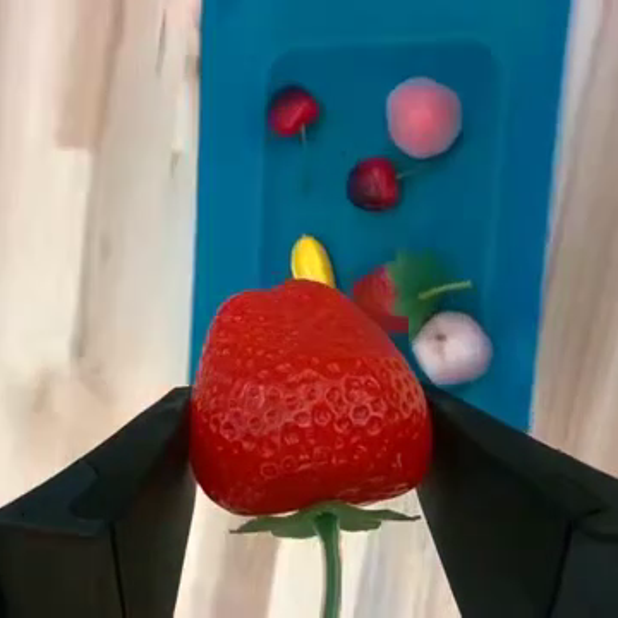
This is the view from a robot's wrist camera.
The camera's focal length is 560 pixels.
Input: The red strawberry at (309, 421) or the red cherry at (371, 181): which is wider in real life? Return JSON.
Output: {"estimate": "red strawberry"}
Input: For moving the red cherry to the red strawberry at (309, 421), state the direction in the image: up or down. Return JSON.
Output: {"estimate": "down"}
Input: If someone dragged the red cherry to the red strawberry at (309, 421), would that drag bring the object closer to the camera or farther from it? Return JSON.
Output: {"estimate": "closer"}
